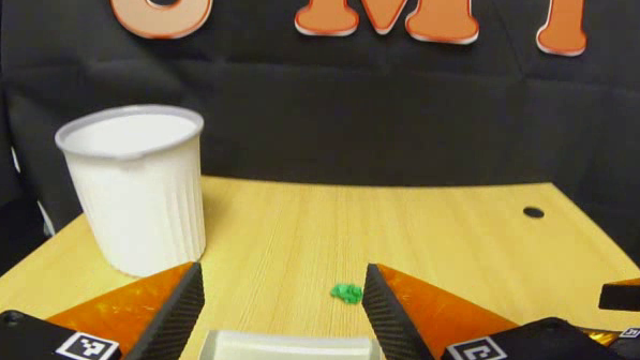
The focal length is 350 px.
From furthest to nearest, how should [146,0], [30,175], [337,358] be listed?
[30,175] > [146,0] > [337,358]

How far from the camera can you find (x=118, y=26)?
53.7 cm

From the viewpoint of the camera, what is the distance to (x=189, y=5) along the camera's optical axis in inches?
20.66

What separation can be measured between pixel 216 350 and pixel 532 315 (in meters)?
0.43

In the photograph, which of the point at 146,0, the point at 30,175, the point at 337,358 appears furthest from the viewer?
the point at 30,175

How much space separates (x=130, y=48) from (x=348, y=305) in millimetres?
666

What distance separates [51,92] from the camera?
0.60m

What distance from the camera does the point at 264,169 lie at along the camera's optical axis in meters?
0.72

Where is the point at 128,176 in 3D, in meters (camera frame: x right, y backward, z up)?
(-0.239, -0.385, -0.004)

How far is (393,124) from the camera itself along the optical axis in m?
0.66

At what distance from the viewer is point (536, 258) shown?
1.688 ft

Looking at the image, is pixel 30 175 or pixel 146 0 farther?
pixel 30 175

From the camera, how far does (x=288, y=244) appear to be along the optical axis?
0.61 metres

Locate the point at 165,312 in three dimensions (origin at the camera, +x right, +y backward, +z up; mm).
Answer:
(-53, -109, -58)

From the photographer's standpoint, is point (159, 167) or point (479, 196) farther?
point (479, 196)

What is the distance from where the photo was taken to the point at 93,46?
1.819 feet

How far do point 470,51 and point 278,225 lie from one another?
530 millimetres

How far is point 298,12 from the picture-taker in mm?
536

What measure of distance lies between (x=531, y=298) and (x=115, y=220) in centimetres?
62.0

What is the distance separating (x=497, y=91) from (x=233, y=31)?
0.55 metres

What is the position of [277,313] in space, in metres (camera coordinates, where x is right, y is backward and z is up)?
(-0.055, -0.462, -0.222)

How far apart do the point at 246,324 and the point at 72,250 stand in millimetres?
344

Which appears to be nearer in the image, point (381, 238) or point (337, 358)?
point (337, 358)
